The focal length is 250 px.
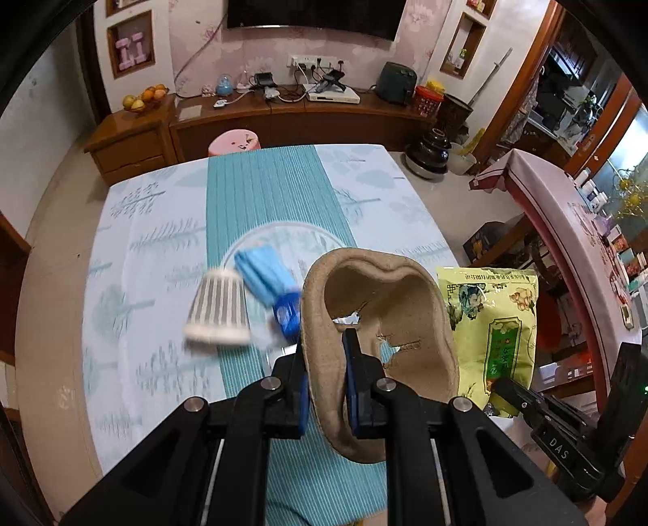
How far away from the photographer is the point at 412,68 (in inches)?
52.61

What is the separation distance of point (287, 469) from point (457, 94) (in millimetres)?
2454

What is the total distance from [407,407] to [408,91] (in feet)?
6.173

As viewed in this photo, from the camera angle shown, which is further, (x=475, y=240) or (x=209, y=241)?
(x=475, y=240)

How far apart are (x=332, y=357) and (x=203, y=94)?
1764 millimetres

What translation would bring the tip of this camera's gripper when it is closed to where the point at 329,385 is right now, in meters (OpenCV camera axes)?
(0.003, 0.009, -0.040)

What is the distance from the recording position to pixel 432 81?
4.402 ft

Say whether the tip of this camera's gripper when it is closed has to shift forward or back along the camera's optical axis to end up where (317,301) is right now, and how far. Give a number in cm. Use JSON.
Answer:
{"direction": "back", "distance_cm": 2.7}

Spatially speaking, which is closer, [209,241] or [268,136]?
[209,241]

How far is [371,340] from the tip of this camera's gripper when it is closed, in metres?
0.040

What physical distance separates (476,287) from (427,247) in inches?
9.72

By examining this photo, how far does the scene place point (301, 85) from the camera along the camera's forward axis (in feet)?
4.238

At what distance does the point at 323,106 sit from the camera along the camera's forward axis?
120.9 centimetres

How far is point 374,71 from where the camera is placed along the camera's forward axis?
1342 millimetres

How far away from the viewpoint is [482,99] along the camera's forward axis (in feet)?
4.384

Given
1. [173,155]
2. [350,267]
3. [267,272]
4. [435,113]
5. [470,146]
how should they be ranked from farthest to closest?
[470,146]
[435,113]
[173,155]
[267,272]
[350,267]

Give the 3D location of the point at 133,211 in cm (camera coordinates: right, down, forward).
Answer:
(-35.5, -11.8, 35.6)

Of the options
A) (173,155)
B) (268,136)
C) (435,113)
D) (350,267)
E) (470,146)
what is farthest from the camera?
(470,146)

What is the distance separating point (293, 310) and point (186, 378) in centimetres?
16.4

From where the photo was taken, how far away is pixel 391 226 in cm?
42.2

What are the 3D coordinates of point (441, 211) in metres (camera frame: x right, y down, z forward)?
(0.777, -0.414, 1.471)

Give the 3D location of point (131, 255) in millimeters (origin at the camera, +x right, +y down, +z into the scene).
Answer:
(-314, -30, 318)

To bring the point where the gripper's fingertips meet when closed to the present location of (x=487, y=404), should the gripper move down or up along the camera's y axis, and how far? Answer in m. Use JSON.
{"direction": "down", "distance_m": 0.081}

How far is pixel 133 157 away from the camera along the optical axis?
0.926m

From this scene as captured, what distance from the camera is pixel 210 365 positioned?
27.4 cm

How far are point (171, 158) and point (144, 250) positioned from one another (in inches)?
43.89

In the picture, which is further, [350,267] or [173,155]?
[173,155]
